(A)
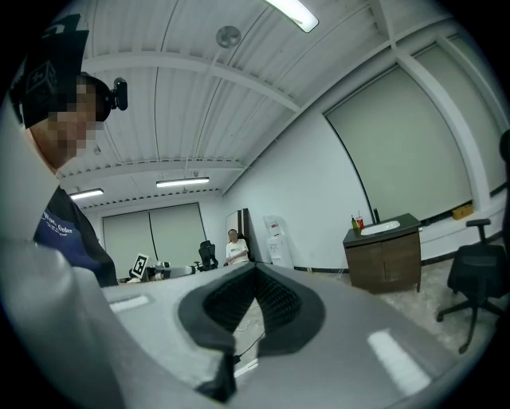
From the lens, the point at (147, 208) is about 3.00 metres away.
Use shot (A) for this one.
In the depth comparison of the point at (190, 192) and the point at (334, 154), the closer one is the point at (334, 154).
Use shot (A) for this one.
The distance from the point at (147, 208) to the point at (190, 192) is 1.53 metres.
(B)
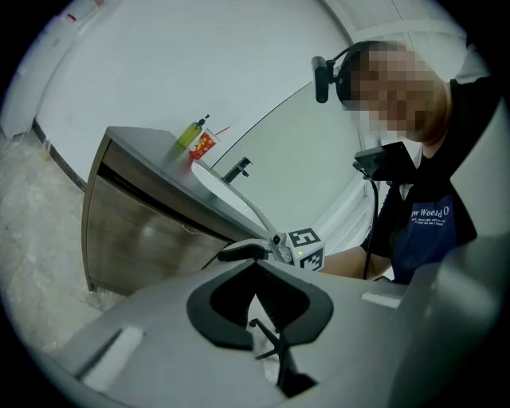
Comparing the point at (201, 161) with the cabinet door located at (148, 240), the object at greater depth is the point at (201, 161).
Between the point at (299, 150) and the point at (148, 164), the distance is 1.15 metres.
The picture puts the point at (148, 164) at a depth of 0.16 metres.
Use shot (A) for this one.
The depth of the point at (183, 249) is 3.37 metres.
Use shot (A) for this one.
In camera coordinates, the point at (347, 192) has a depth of 1.39 metres.
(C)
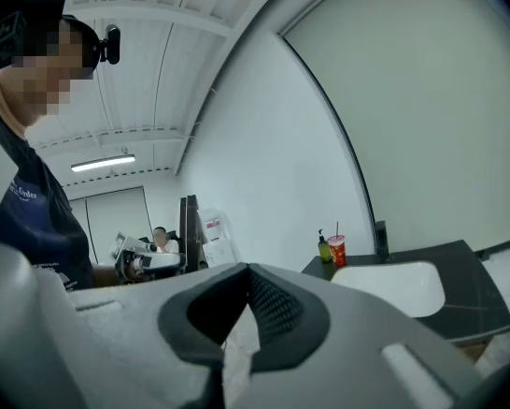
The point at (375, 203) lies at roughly 0.69 metres from the camera.
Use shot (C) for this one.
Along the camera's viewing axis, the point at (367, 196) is 0.72 metres out.
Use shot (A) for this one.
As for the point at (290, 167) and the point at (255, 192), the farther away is the point at (255, 192).
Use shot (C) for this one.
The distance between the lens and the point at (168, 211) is 3.47 metres.
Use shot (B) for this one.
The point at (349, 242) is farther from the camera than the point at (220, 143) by 1.94 metres.
